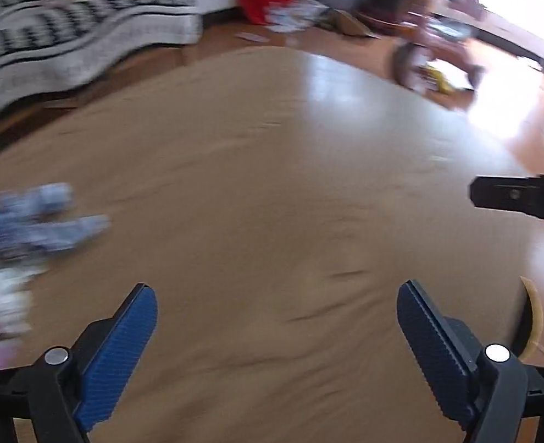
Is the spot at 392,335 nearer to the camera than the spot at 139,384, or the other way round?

the spot at 139,384

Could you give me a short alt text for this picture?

Blue gripper fingers above a brown table

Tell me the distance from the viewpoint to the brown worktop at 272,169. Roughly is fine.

327 mm

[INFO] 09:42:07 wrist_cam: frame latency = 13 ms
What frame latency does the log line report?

13 ms

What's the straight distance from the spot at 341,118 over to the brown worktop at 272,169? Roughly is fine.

132 mm

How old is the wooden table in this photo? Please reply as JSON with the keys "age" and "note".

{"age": null, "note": "The table's age can't be told from the photo."}

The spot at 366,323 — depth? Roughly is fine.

225 mm

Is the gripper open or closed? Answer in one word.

Open

